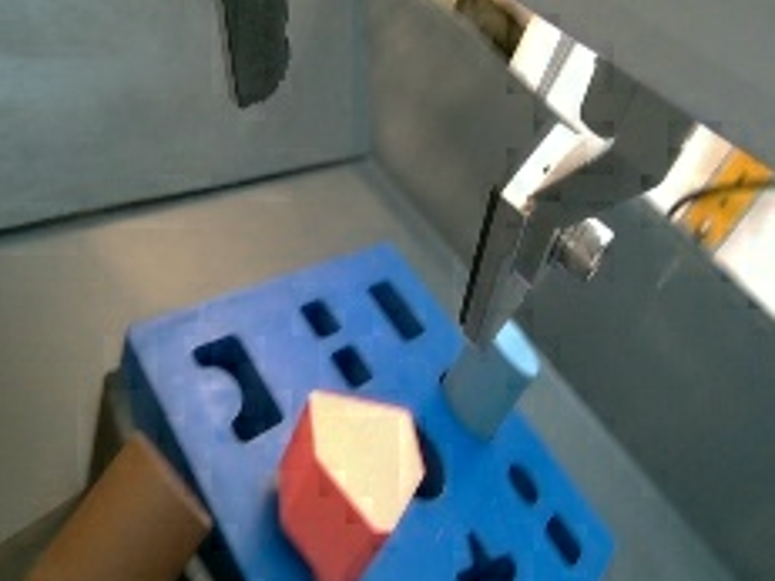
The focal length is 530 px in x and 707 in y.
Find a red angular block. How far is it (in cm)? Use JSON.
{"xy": [350, 471], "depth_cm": 21.4}
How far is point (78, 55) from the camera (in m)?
0.37
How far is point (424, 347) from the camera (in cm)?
37.1
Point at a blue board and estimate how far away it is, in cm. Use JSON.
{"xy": [360, 324], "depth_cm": 35.7}
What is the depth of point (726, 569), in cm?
46.0
